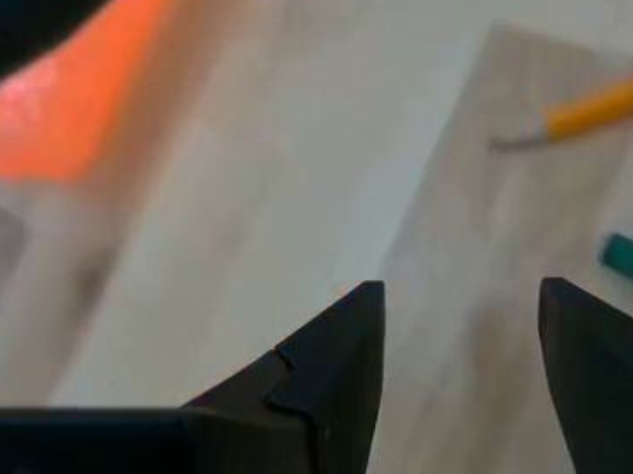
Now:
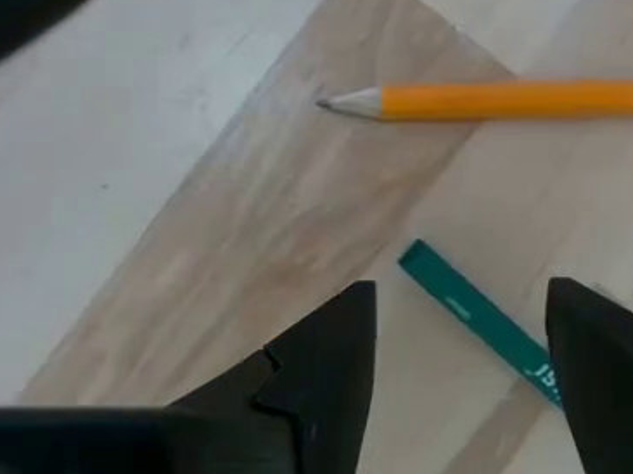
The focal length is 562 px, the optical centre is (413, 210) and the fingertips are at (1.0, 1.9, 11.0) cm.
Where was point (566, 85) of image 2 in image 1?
out of view
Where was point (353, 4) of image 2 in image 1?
[498, 61]
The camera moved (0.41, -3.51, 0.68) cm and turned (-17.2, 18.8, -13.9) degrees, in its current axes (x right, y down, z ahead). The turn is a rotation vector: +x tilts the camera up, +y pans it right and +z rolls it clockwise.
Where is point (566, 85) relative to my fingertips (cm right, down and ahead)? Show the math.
In image 1: out of view, so can't triangulate
Estimated depth ~ 12.5 cm
Right of the camera = (x - centre x) * depth / focal length = (566 - 413) * 12.5 / 562 = 3.4 cm
Down from the camera = (y - centre y) * depth / focal length = (85 - 210) * 12.5 / 562 = -2.8 cm
Offset = (right, down, depth) - fingertips = (3.4, -2.8, 12.5) - (1.0, 1.9, 11.0) = (2.4, -4.7, 1.5) cm
Between the fingers? no
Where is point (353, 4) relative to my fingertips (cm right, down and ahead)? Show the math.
In image 1: (498, 61)
Lens distortion: small
With the camera's turn undone = (498, 61) rotated by (17.2, -18.8, 13.9) degrees = (372, -134)
Parallax in y = -134 - 4 = -138 px
Pixels from centre = -134 - 210 = -344 px
Depth = (focal length * move down - pixels from centre * move ahead) / parallax = (562 * (-3.51) - (-344) * 0.68) / (-138) = (-1972.62 - (-233.92)) / (-138) = -1738.7 / (-138) = 12.6 cm
Right of the camera = (x - centre x) * depth / focal length = (353 - 413) * 12.6 / 562 = -1.3 cm
Down from the camera = (y - centre y) * depth / focal length = (4 - 210) * 12.6 / 562 = -4.6 cm
Offset = (right, down, depth) - fingertips = (-1.3, -4.6, 12.6) - (1.0, 1.9, 11.0) = (-2.3, -6.5, 1.6) cm
Between the fingers? no
